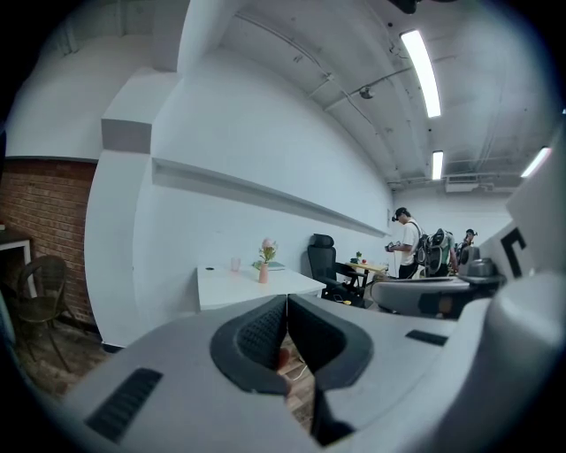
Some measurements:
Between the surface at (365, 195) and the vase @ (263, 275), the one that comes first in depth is the vase @ (263, 275).
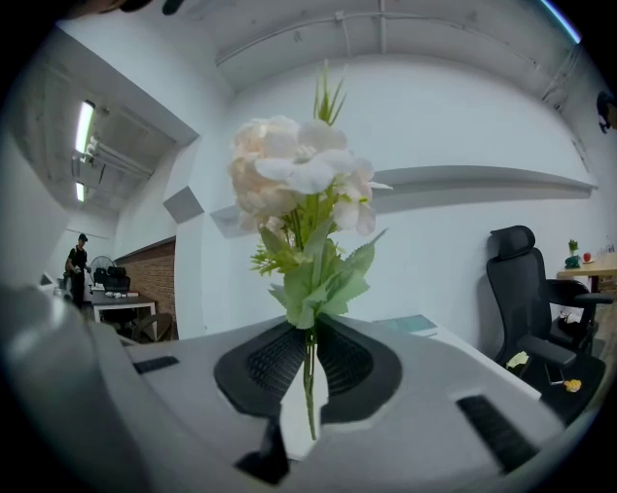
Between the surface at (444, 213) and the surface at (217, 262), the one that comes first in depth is the surface at (444, 213).
